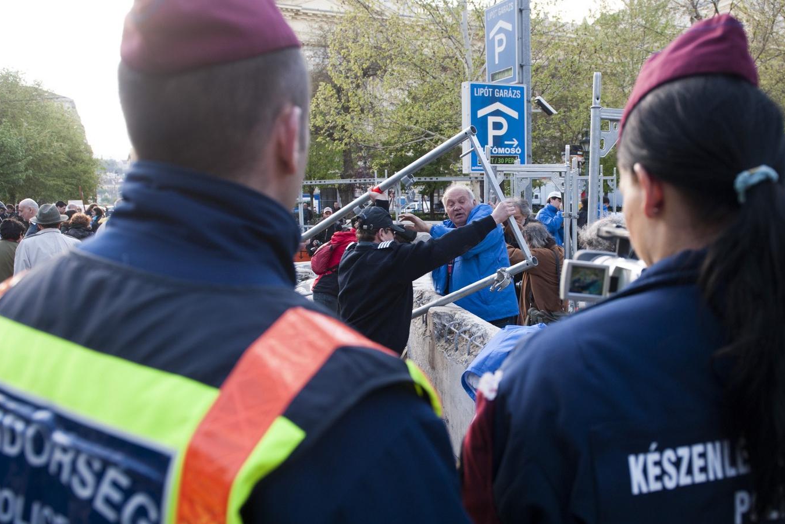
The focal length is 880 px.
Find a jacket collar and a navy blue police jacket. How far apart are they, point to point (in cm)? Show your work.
Jacket collar: pixel (199, 229), depth ≈ 91.3 cm
Navy blue police jacket: pixel (221, 318), depth ≈ 85.3 cm
Gap across the image ≈ 9.6 cm
Depth gap = 91.3 − 85.3 = 6.0 cm
Distance = √(gap across the image² + depth gap²) = √(9.6² + 6.0²) = 11.3 cm
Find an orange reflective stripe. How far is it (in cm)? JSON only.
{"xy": [255, 404], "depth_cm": 80.7}
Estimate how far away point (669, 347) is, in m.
0.96
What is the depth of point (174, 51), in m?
0.92
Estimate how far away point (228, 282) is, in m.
0.89
